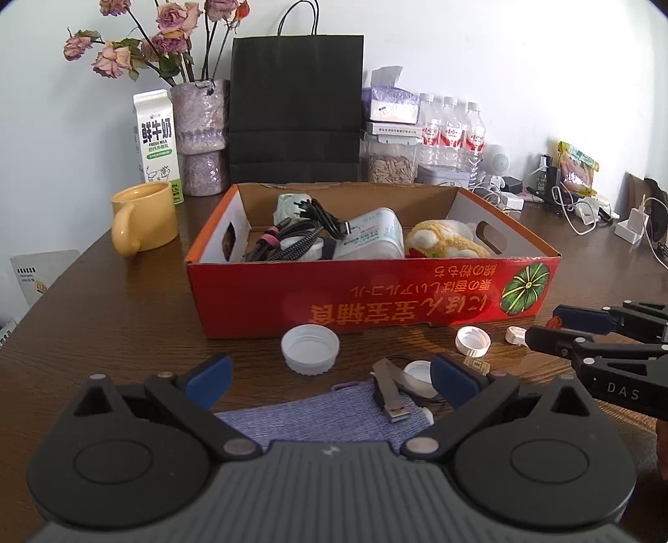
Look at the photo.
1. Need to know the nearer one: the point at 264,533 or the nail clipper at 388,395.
point at 264,533
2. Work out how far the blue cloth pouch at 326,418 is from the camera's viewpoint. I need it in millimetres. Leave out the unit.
176
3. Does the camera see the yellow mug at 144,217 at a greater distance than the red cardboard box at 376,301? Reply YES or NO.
YES
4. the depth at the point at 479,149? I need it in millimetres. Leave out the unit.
640
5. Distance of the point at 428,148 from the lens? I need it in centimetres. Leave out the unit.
63.3
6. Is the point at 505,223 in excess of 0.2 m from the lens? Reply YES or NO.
YES
